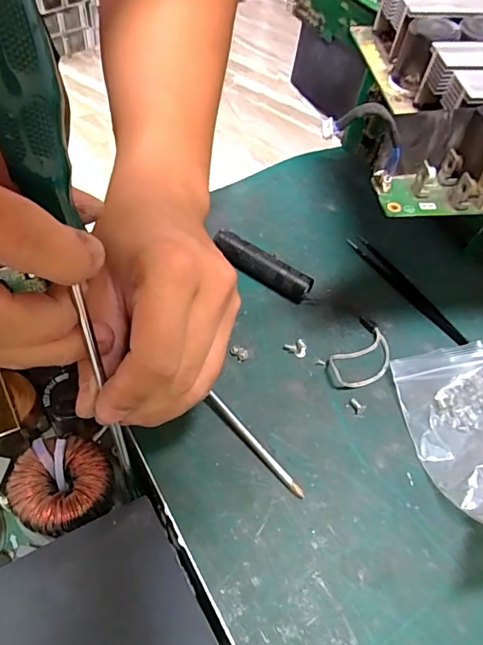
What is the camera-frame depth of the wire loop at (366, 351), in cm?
32.6
